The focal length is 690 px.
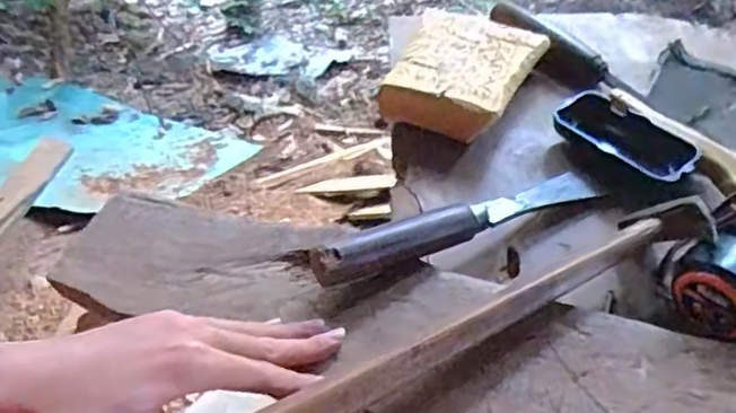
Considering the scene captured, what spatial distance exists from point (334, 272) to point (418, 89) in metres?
0.200

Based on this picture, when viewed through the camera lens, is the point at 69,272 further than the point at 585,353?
Yes

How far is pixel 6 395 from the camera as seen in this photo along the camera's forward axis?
0.339 meters

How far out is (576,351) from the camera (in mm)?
419

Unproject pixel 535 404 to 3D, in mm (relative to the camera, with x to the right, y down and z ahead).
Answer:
(97, 115, 399)

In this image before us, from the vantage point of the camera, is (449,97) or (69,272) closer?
(69,272)

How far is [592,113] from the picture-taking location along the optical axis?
57.7 cm

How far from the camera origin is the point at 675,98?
593 mm

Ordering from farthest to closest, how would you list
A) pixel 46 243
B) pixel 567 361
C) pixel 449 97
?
pixel 46 243 > pixel 449 97 > pixel 567 361

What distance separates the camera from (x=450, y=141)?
22.38 inches

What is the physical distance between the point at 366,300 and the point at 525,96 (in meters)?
0.263

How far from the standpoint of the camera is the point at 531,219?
0.521m

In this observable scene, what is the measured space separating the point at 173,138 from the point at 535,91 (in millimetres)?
1712

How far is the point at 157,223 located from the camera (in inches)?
19.65

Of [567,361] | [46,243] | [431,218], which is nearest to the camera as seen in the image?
[567,361]

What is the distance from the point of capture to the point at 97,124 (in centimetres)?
226.9

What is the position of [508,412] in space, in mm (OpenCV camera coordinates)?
(81, 118, 397)

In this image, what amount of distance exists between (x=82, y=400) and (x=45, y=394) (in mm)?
19

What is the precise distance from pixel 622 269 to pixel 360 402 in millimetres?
220

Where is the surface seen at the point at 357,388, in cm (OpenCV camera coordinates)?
(-0.6, 9.8, 37.1)

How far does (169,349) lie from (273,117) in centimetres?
261.1

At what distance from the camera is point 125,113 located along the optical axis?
225.5cm
